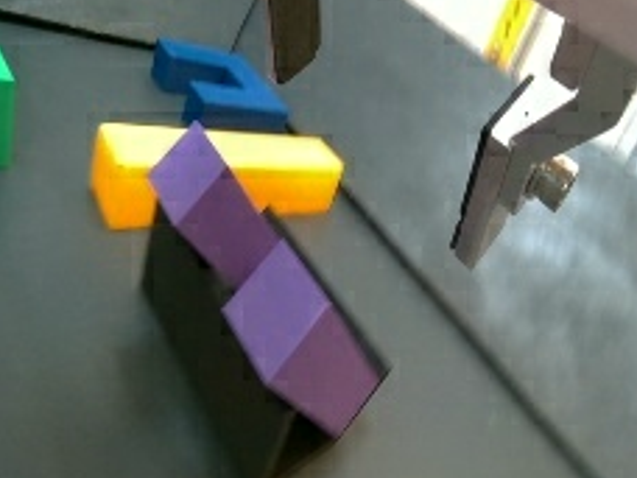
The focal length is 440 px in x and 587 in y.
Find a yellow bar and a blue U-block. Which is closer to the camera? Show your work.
Yellow bar: pixel (277, 171), depth: about 35.0 cm
Blue U-block: pixel (255, 102), depth: about 43.4 cm
Comparison: 35.0 < 43.4
Closer: yellow bar
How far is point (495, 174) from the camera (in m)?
0.106
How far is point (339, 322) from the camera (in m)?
0.168
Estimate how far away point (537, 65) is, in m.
0.515
